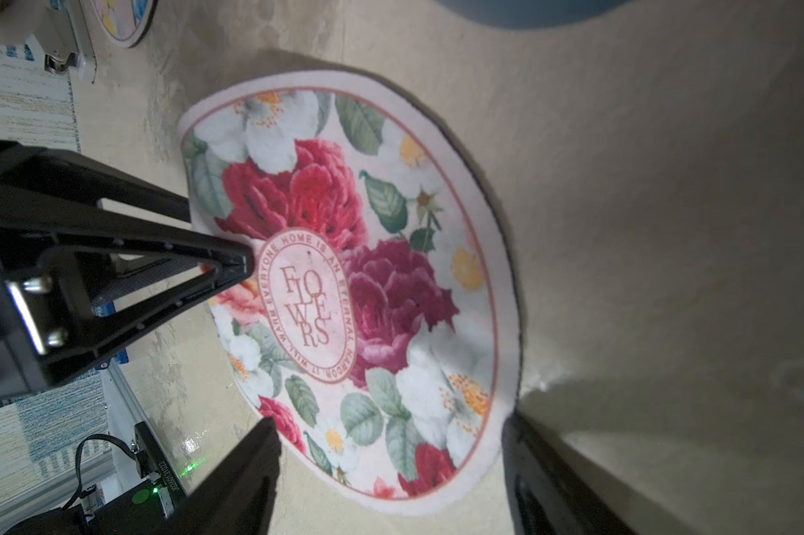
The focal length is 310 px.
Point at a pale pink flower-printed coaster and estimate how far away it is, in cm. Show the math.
Pixel: (367, 328)
Endpoints: (313, 71), (410, 514)
Apparent size = √((410 - 313)² + (514 - 71)²) = 453 px
True size ≈ 17.4 cm
Depth = focal length × true size / apparent size = 310 × 17.4 / 453 = 11.9 cm
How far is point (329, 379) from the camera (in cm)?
14.8
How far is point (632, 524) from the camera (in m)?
0.08
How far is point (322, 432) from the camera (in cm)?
16.0
